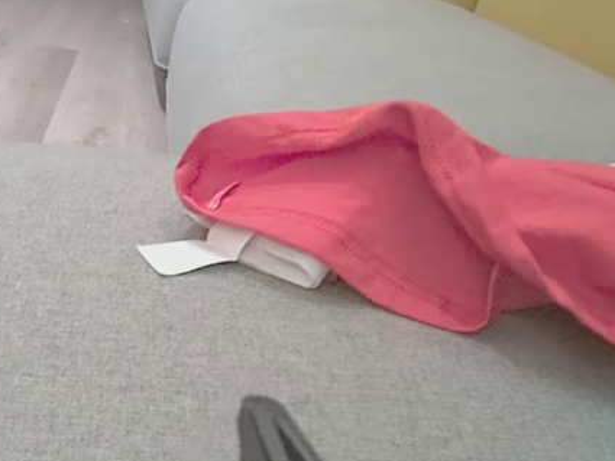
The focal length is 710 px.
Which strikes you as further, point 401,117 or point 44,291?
point 401,117

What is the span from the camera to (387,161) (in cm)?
30.5

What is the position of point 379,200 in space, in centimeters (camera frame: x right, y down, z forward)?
(2.6, -1.1, 29.9)

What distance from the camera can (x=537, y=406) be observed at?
25.9cm

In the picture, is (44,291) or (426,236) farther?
(426,236)

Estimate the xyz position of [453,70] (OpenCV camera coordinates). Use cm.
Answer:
(14.3, -16.3, 85.6)

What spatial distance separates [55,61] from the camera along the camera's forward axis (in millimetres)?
2087

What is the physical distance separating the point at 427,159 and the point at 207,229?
9.5cm

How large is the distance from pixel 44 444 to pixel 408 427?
4.46 inches

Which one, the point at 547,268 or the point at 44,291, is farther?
the point at 547,268

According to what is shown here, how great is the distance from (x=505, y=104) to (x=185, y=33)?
73.9 cm

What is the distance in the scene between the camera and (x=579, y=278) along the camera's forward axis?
28.8cm

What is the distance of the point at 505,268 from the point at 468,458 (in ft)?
0.290

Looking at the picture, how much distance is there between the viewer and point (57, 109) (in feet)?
5.539

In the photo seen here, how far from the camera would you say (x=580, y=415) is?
10.26 inches

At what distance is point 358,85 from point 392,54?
0.455 ft

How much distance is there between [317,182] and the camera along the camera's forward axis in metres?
0.306

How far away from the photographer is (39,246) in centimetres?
28.4

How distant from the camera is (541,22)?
1.461m

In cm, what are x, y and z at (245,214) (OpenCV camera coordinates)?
(-2.5, -0.7, 30.0)

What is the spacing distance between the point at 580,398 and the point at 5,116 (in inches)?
61.14
